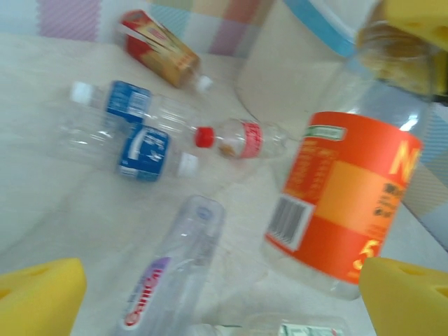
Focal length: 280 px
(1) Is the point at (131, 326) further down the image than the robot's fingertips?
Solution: Yes.
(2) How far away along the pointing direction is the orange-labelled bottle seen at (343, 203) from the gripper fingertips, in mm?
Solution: 40 millimetres.
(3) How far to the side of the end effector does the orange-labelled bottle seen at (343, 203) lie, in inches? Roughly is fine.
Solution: Right by 2 inches.
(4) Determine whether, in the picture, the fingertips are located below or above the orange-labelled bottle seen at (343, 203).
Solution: Below.
